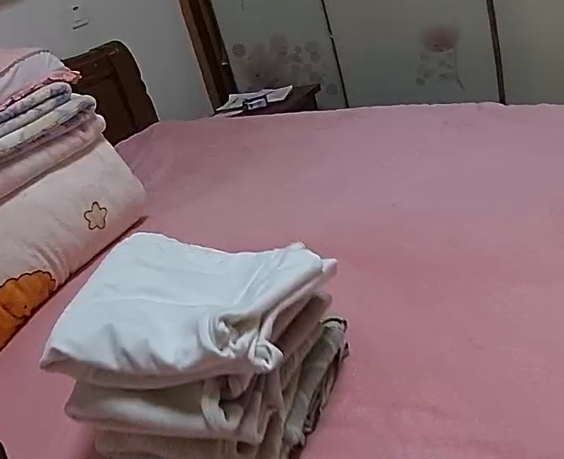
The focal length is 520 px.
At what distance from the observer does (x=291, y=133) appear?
5.118ft

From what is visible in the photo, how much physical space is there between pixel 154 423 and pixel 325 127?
1216 millimetres

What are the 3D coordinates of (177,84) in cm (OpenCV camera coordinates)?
(-49.2, -70.9, 239.9)

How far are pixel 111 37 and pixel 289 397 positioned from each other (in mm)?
1976

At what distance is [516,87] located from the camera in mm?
1967

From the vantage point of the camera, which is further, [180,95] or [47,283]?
[180,95]

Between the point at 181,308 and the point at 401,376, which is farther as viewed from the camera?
the point at 401,376

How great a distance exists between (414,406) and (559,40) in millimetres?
1860

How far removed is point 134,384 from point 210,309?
104 millimetres

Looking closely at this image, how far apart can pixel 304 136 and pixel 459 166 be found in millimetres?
550

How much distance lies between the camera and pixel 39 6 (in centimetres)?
170.2

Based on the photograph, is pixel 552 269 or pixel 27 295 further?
pixel 27 295

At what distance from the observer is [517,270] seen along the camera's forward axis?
69.0cm

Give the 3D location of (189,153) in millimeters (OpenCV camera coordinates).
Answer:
(-293, -250, 1640)

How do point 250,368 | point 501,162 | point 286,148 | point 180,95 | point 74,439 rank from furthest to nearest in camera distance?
1. point 180,95
2. point 286,148
3. point 501,162
4. point 74,439
5. point 250,368

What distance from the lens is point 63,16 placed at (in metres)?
1.801

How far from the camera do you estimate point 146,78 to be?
2218 mm

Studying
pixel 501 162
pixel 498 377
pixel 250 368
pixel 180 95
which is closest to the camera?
pixel 250 368

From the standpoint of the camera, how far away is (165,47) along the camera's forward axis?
7.616 ft

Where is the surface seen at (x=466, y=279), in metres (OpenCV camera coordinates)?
(0.262, 0.064, 0.703)

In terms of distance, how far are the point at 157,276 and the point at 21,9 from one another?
1.645 m

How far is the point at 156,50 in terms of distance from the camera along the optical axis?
2266mm

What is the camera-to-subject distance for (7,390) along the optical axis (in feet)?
2.439
